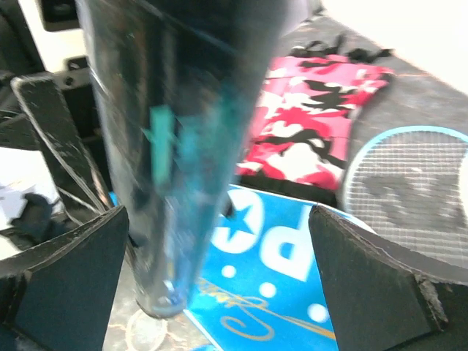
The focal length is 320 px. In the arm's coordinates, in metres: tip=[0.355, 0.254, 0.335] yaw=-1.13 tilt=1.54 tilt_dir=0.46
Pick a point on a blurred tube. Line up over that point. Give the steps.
Blurred tube: pixel (170, 131)
Going straight down, the gripper lands at: (307, 335)
Offset right in the picture ≈ -0.002 m
Offset up in the picture ≈ 0.008 m
Picture right, in the arm's axes = (cos(yaw), sin(yaw)) = (cos(-1.13), sin(-1.13)) = (0.427, -0.904)
Picture up, in the arm's axes = (-sin(yaw), cos(yaw)) = (0.904, 0.427)
Move = offset right · picture right + offset up · picture up = -0.002 · (0.427, -0.904) + 0.008 · (0.904, 0.427) = (0.006, 0.005) m
Goal = tip + move = (0.355, 0.254) + (0.006, 0.005) = (0.361, 0.259) m
Distance to move = √(0.006² + 0.005²) = 0.008 m
Lined up before the move (within 0.02 m)? 0.008 < 0.02, so yes
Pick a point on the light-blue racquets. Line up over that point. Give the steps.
Light-blue racquets: pixel (418, 190)
Going straight down, the gripper lands at: (307, 335)
Offset right in the picture ≈ 0.180 m
Offset up in the picture ≈ 0.174 m
Picture right, in the arm's axes = (cos(yaw), sin(yaw)) = (cos(-1.13), sin(-1.13)) = (0.427, -0.904)
Picture up, in the arm's axes = (-sin(yaw), cos(yaw)) = (0.904, 0.427)
Move = offset right · picture right + offset up · picture up = 0.180 · (0.427, -0.904) + 0.174 · (0.904, 0.427) = (0.234, -0.088) m
Goal = tip + move = (0.355, 0.254) + (0.234, -0.088) = (0.589, 0.166) m
Distance to move = √(0.234² + (-0.088)²) = 0.250 m
Lined up before the move (within 0.02 m)? 0.250 ≥ 0.02, so no
